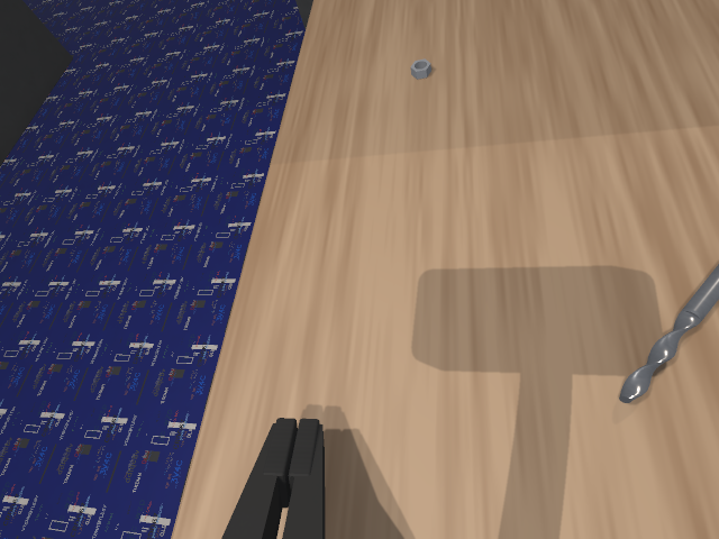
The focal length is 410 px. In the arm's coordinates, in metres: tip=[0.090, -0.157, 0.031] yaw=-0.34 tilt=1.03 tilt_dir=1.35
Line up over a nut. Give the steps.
Nut: at (420, 69)
Going straight down, the gripper lands at: (312, 439)
Offset right in the image ≈ 0.047 m
Offset up in the image ≈ 0.195 m
Image right, in the arm's axes = (cos(yaw), sin(yaw)) = (cos(-0.34), sin(-0.34)) = (0.943, -0.333)
Image up, in the arm's axes = (-sin(yaw), cos(yaw)) = (0.333, 0.943)
Move = offset right × image right + offset up × image up = 0.047 × (0.943, -0.333) + 0.195 × (0.333, 0.943) = (0.109, 0.168) m
Goal = tip + move = (0.090, -0.157) + (0.109, 0.168) = (0.199, 0.011) m
Distance to move = √(0.109² + 0.168²) = 0.200 m
Lined up before moving (within 0.02 m)? 0.200 ≥ 0.02, so no
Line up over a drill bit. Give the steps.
Drill bit: at (672, 338)
Going straight down, the gripper lands at: (312, 439)
Offset right in the image ≈ 0.120 m
Offset up in the image ≈ 0.030 m
Image right, in the arm's axes = (cos(yaw), sin(yaw)) = (cos(-0.34), sin(-0.34)) = (0.943, -0.333)
Image up, in the arm's axes = (-sin(yaw), cos(yaw)) = (0.333, 0.943)
Move = offset right × image right + offset up × image up = 0.120 × (0.943, -0.333) + 0.030 × (0.333, 0.943) = (0.123, -0.012) m
Goal = tip + move = (0.090, -0.157) + (0.123, -0.012) = (0.213, -0.169) m
Distance to move = √(0.123² + (-0.012)²) = 0.124 m
Lined up before moving (within 0.02 m)? 0.124 ≥ 0.02, so no
